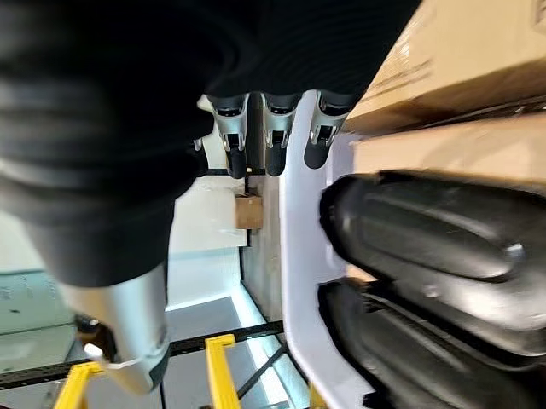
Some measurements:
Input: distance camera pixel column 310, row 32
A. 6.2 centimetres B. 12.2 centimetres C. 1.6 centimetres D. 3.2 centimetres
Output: A
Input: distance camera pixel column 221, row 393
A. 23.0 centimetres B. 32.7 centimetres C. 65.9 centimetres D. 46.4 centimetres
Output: C
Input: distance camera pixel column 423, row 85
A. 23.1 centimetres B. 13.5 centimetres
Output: A
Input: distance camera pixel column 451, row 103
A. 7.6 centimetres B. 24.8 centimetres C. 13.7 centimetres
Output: B
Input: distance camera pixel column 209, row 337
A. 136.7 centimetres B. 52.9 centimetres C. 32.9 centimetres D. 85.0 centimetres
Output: D
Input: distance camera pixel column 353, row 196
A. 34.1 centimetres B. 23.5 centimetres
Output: A
